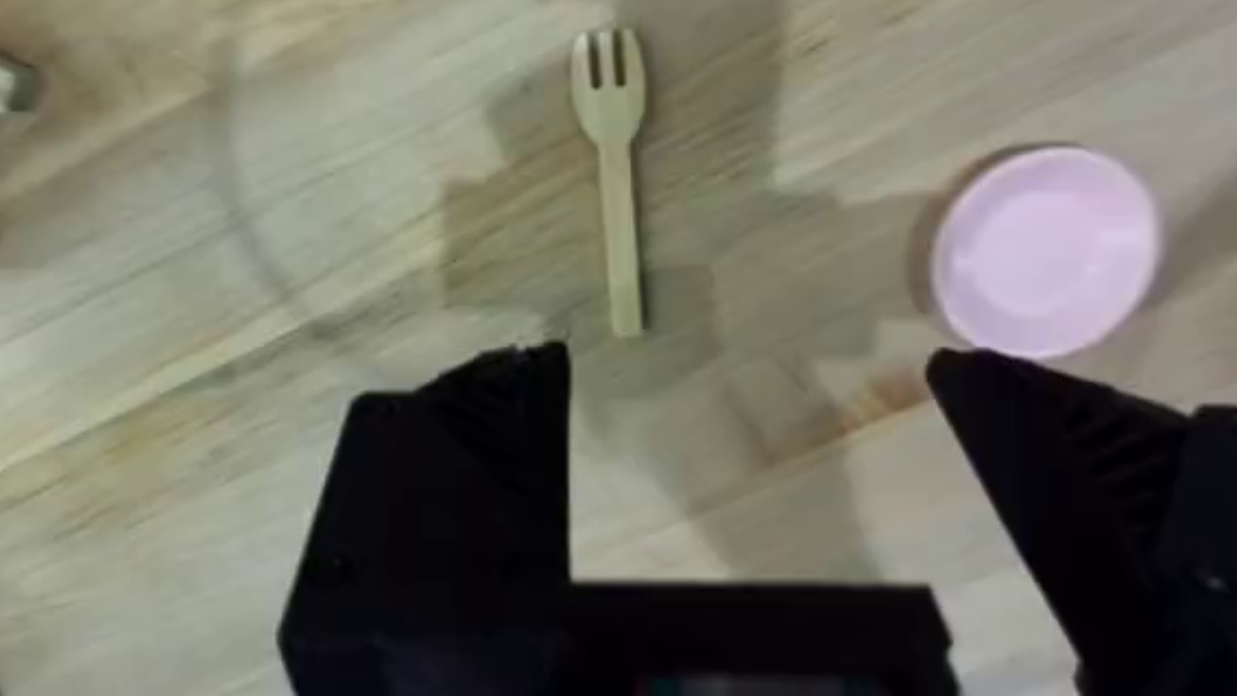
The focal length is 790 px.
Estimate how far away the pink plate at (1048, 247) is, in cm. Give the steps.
True span ~ 8.6 cm
Edge pixels: (930, 253), (1161, 253)
Apparent span = 1161 - 930 = 231 px
Distance = focal length * true span / apparent span = 790 * 8.6 / 231 = 29.4 cm
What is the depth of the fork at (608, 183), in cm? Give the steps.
True span ~ 10.6 cm
Edge pixels: (608, 27), (608, 317)
Apparent span = 317 - 27 = 290 px
Distance = focal length * true span / apparent span = 790 * 10.6 / 290 = 28.9 cm
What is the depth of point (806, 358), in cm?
31.3
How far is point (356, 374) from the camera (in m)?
0.317
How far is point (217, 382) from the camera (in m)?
0.319
